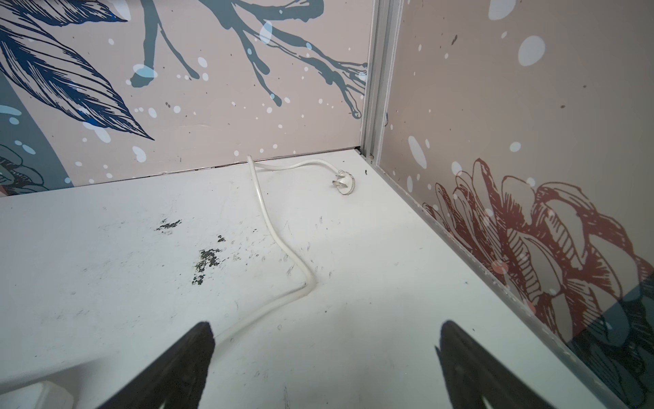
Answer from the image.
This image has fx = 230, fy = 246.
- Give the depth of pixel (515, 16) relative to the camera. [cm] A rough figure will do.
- I'd say 22 centimetres.
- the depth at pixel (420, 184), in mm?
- Approximately 412 millimetres.
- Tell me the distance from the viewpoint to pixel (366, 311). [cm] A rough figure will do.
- It's about 22 centimetres away.
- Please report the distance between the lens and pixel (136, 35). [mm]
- I'd say 341 millimetres.
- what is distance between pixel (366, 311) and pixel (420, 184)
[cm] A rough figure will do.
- It's about 27 centimetres.
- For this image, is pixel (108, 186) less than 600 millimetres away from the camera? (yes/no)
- Yes
